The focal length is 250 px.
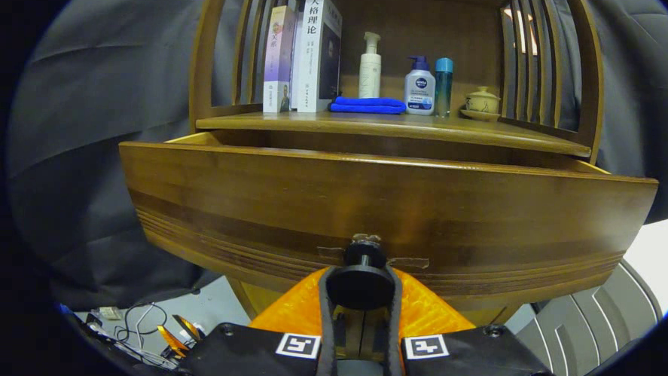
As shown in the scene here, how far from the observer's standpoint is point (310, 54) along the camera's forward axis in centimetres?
35.3

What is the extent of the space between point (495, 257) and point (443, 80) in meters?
0.406

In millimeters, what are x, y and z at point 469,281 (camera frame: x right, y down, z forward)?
(96, 82, 150)

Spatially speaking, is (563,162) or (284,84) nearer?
(563,162)

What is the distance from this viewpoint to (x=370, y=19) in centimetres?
46.5

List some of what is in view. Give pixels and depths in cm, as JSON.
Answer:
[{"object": "drawer", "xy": [391, 209], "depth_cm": 13.8}, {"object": "countertop", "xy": [300, 122], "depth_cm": 25.7}]

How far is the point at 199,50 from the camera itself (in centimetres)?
26.9

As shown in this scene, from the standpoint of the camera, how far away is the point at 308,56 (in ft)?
1.164

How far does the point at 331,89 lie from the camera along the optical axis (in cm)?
45.2

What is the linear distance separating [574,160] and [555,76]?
0.595 ft

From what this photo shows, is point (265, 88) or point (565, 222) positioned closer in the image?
point (565, 222)

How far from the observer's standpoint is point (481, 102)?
1.294 feet

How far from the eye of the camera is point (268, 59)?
364 millimetres

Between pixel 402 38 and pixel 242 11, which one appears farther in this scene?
pixel 402 38

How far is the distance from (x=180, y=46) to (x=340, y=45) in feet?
2.176

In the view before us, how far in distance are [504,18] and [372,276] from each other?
673 millimetres

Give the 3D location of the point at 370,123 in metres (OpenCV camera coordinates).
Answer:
(0.036, -0.075, 0.243)

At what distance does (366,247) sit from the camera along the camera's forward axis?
13.9 centimetres
